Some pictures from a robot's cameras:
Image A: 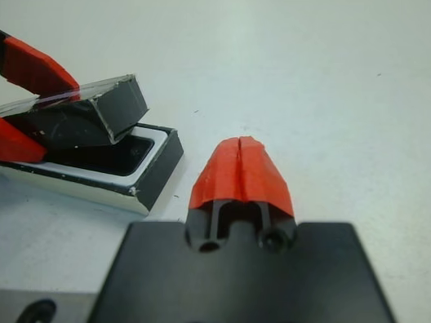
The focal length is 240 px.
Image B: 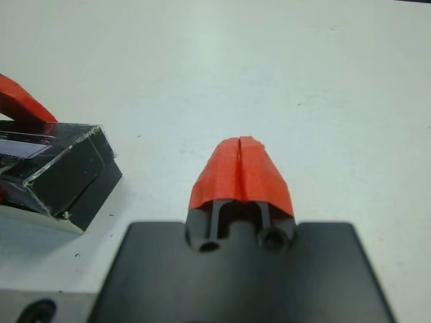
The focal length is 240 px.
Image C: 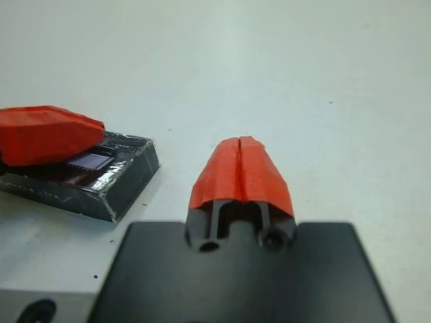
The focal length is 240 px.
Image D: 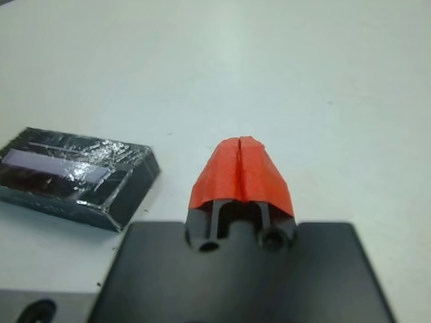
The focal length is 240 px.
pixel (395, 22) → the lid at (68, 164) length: 0.45 meters
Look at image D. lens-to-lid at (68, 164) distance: 0.17 meters
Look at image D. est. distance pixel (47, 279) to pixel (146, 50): 0.31 meters
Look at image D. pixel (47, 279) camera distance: 0.14 meters
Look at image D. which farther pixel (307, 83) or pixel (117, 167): pixel (307, 83)
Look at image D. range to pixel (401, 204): 0.14 meters
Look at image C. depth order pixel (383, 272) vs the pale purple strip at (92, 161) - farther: the pale purple strip at (92, 161)
